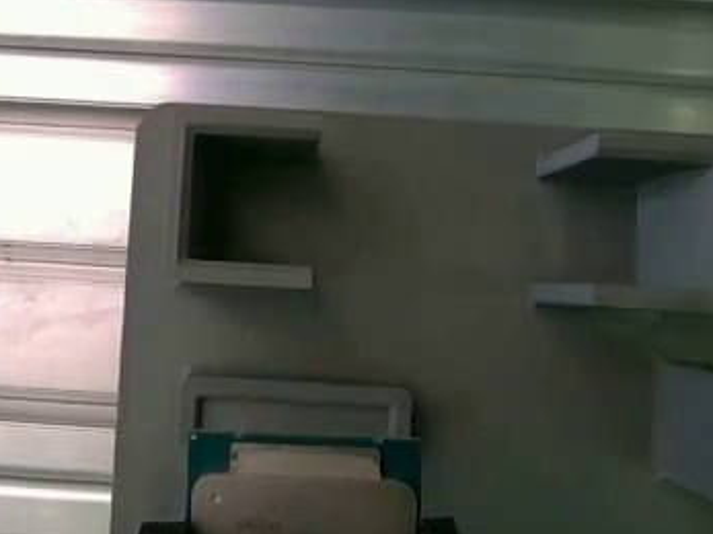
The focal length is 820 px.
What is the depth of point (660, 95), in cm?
22.6
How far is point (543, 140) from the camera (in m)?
0.219
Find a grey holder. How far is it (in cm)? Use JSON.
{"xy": [683, 196], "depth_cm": 19.3}
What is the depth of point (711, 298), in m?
0.176
